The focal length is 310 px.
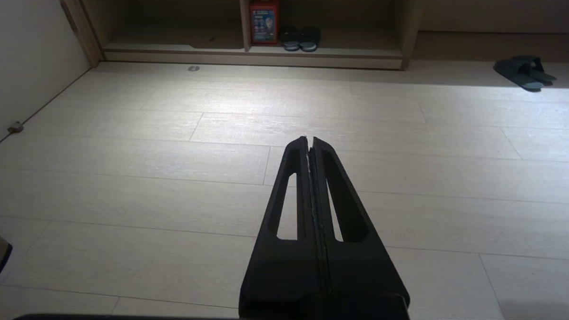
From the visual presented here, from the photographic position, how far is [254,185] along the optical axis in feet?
3.35

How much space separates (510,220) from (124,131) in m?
1.38

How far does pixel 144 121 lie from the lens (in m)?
1.28

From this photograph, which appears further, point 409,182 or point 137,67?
point 137,67

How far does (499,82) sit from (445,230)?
1.01 m

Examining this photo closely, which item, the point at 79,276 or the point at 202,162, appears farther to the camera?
the point at 202,162

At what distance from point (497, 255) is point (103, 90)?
1684 millimetres

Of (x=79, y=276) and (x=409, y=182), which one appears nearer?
(x=79, y=276)

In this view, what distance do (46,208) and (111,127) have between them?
41.4 centimetres

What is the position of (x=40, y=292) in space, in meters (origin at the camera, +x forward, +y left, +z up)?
(0.770, 0.617, -0.335)

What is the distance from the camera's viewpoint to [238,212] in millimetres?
942

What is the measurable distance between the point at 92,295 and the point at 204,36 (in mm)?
1429

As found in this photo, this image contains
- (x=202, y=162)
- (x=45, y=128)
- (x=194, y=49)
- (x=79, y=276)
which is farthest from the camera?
(x=194, y=49)

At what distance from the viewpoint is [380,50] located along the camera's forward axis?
159.0 centimetres

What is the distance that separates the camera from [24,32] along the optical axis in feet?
4.20

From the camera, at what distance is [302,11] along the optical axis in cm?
190.3

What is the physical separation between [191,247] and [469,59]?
65.96 inches

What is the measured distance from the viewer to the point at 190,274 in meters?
0.80

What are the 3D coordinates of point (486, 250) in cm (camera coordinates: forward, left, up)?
(83.7, -54.7, -24.5)

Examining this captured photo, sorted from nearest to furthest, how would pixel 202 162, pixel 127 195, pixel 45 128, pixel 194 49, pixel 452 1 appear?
pixel 127 195, pixel 202 162, pixel 45 128, pixel 194 49, pixel 452 1

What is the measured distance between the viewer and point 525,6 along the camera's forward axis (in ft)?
5.88

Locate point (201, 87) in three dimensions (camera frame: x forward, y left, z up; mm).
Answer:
(1486, 401, 351)

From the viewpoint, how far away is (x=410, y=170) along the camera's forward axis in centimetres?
106.4
